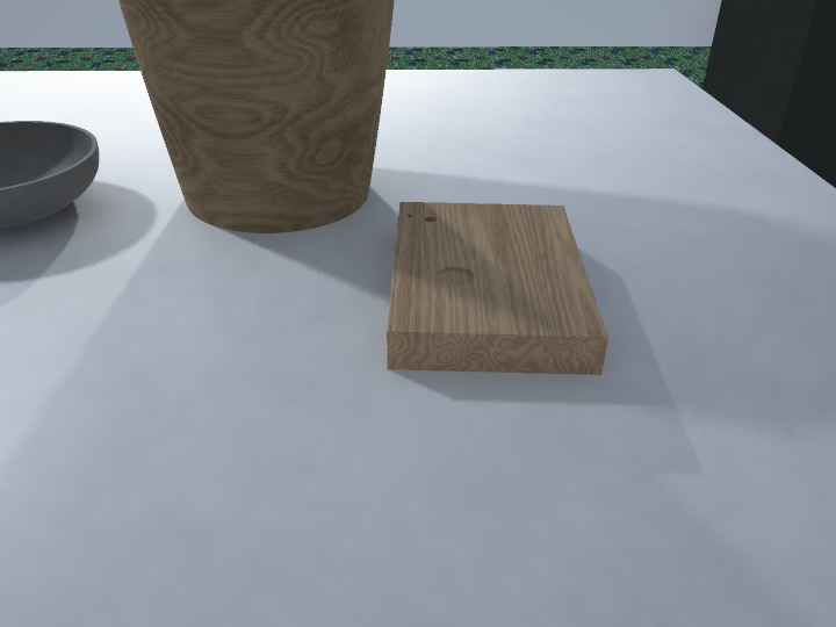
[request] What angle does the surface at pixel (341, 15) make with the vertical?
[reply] 5°
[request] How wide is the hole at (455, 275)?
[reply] 1 inch
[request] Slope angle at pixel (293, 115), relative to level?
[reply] 82°
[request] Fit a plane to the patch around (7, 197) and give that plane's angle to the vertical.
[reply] 5°
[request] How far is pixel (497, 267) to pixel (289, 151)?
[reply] 7 inches
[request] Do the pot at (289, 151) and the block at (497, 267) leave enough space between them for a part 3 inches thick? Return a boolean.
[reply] false
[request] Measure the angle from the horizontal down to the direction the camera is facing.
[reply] 33°
